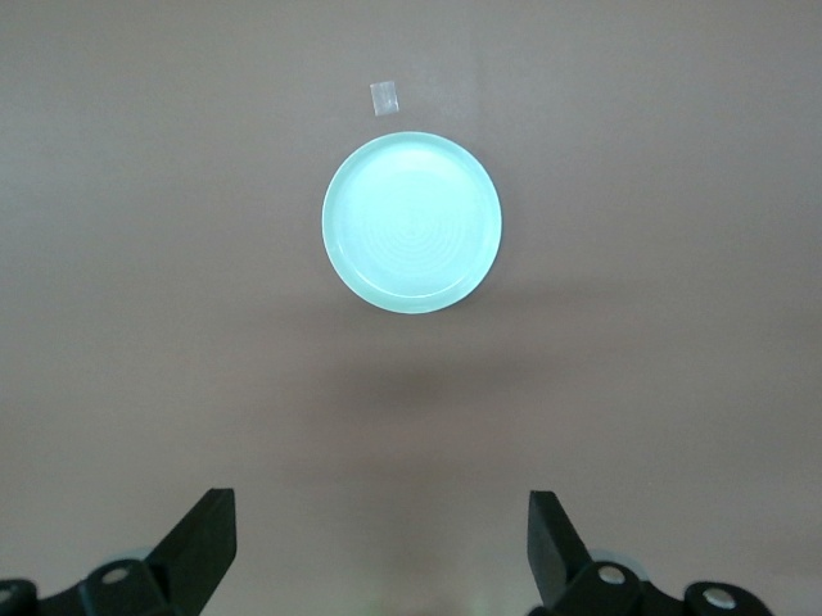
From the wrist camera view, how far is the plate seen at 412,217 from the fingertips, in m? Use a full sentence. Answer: The distance separating the plate seen at 412,217 from the fingertips is 0.390 metres.
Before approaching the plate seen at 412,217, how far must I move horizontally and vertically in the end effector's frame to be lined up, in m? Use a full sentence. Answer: To center the plate seen at 412,217 on the tool axis, the gripper moves 0.007 metres to the right and 0.131 metres up.
